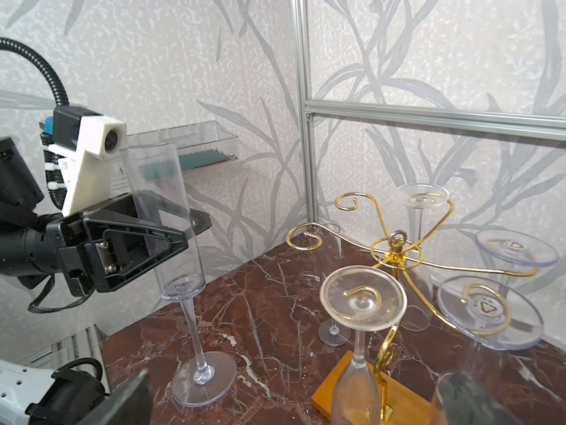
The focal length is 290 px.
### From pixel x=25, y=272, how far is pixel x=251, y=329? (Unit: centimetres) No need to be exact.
46cm

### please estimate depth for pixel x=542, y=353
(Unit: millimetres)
534mm

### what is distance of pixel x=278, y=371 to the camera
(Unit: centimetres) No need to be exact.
58cm

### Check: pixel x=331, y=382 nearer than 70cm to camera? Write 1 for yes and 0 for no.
1

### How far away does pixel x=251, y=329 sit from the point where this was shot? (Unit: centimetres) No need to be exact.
68cm

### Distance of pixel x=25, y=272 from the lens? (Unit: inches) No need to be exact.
12in

